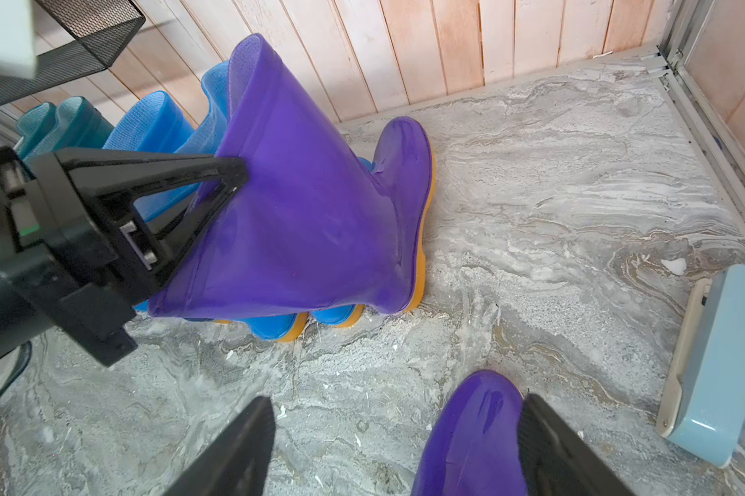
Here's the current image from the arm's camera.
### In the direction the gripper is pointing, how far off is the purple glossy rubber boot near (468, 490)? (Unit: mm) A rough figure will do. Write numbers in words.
eighty-nine millimetres

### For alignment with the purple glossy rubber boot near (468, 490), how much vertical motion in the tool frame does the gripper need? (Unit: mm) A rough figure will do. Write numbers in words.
two hundred twelve millimetres down

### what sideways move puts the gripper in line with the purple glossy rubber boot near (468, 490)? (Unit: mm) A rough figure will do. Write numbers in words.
fifty-six millimetres right

